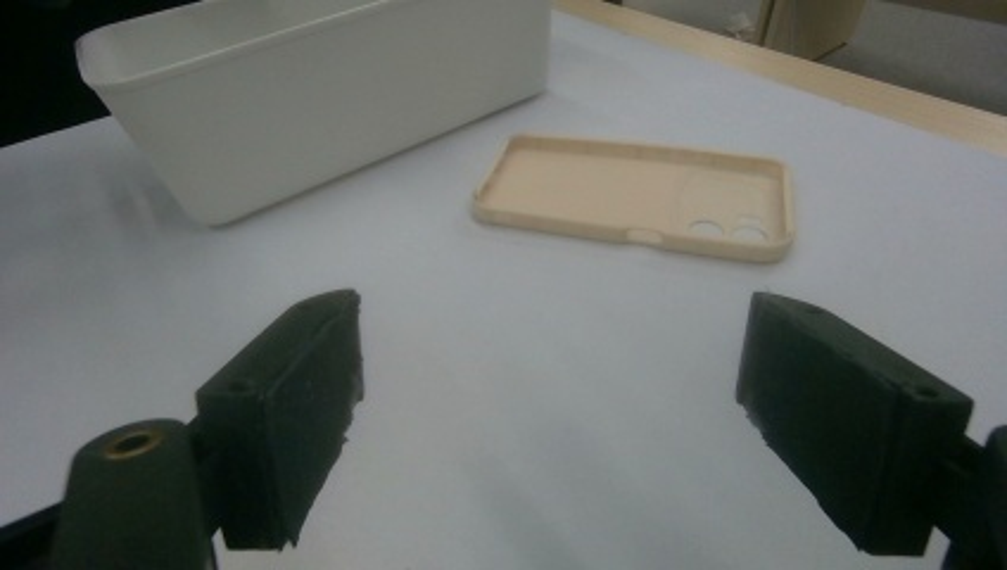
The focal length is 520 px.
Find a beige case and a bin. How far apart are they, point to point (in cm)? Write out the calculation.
Beige case: pixel (637, 198), depth ≈ 29.3 cm
Bin: pixel (321, 108), depth ≈ 29.2 cm
Gap across the image ≈ 18.6 cm
Depth gap = 29.3 − 29.2 = 0.1 cm
Distance = √(gap across the image² + depth gap²) = √(18.6² + 0.1²) = 18.6 cm
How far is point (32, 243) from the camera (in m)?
0.306
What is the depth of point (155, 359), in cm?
23.9
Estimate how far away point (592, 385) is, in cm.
21.1
